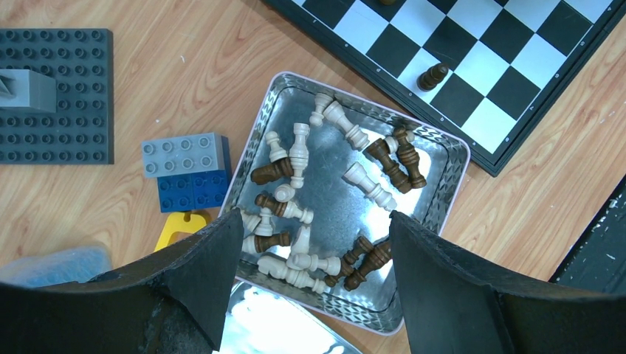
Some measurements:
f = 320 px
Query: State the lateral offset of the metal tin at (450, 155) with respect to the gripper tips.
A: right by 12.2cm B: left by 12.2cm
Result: A
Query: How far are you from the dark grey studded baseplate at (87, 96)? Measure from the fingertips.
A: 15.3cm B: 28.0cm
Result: B
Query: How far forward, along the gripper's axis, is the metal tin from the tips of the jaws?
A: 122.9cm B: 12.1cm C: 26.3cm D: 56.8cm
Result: B
